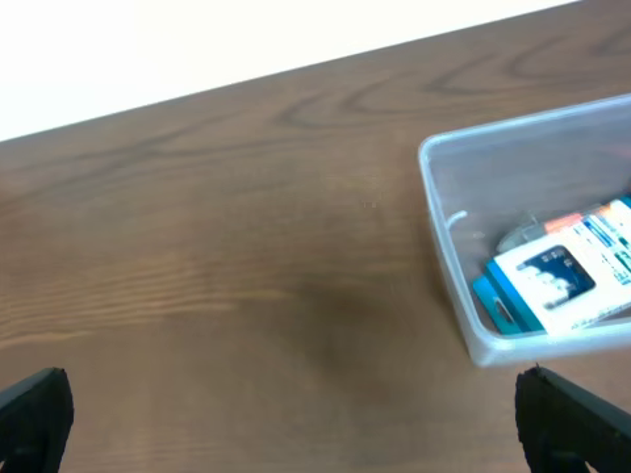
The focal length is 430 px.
- Does reaching the packet @ column 594, row 270 mean moving the hand left or right?
- From what I can see, right.
- how far ahead along the gripper direction is the packet @ column 594, row 270
(Unit: meters)
- Approximately 0.213 metres.
